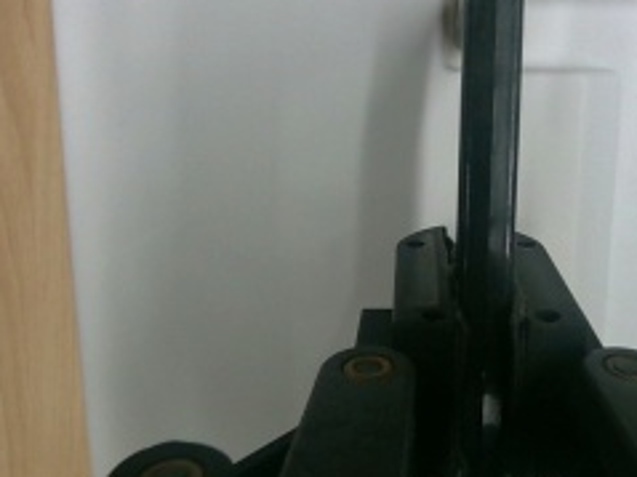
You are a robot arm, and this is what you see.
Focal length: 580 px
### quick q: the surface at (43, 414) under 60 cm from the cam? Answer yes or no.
yes

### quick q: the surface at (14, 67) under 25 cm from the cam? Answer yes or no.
no

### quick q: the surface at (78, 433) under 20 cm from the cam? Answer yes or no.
no

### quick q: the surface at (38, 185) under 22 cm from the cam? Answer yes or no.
no

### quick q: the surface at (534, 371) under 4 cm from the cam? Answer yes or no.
no

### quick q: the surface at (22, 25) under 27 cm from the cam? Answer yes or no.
no

